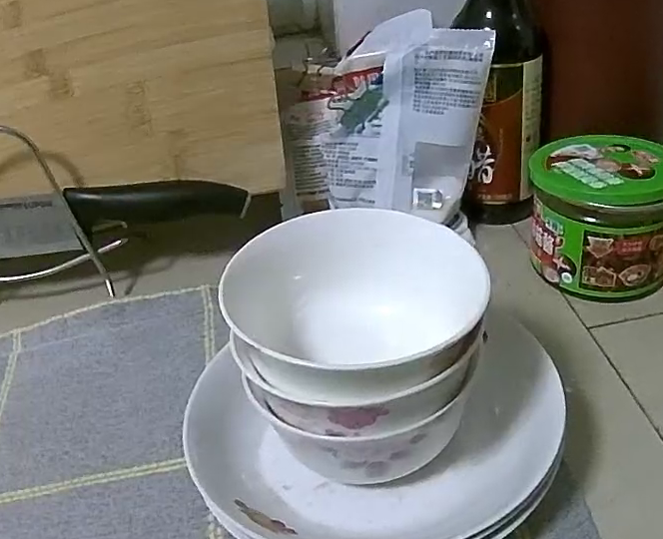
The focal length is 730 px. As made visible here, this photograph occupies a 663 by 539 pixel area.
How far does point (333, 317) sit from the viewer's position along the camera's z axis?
1.137ft

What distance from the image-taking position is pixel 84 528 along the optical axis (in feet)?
1.16

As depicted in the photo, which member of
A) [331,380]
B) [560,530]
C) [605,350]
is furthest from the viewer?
[605,350]

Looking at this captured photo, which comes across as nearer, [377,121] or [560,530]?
[560,530]

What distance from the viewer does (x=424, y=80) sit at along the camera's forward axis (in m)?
0.48

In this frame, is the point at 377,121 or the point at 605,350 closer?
the point at 605,350

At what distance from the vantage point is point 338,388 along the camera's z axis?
0.894 feet

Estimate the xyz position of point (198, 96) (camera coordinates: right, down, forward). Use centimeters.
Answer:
(-9.4, -12.1, 50.0)

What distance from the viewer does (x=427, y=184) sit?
50.7cm

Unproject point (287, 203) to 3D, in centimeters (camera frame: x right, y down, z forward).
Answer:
(-3.4, -5.0, 56.1)

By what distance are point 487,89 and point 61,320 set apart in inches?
13.15

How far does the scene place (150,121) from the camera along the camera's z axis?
50.0 centimetres

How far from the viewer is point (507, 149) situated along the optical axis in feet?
1.67

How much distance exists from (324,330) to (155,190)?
8.07 inches

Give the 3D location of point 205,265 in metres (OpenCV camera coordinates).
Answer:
(-0.094, -0.005, 0.549)

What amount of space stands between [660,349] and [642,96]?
201 millimetres

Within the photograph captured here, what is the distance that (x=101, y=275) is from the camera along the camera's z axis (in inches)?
22.01

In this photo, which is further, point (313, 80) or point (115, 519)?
point (313, 80)

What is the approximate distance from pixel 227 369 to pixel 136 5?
0.882 ft

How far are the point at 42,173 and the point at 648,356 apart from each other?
41.9 cm

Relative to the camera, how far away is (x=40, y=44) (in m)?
0.48

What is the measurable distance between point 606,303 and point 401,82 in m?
0.20

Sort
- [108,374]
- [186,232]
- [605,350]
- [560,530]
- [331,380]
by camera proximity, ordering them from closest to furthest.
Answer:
[331,380] → [560,530] → [605,350] → [108,374] → [186,232]
